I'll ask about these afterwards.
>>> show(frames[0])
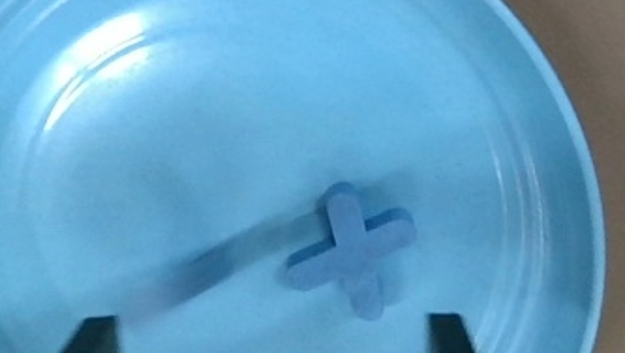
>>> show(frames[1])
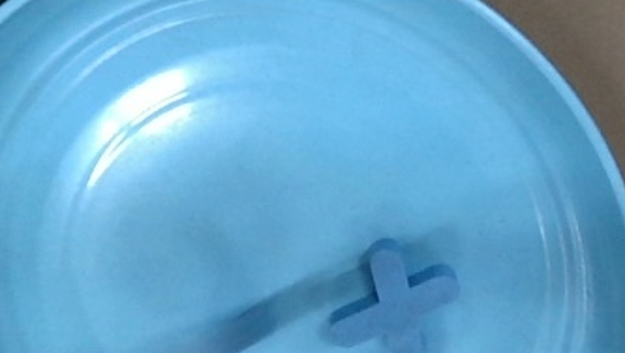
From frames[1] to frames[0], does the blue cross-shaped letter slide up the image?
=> yes
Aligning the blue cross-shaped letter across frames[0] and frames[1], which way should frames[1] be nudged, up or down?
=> up
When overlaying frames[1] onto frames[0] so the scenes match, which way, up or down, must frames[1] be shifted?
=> up
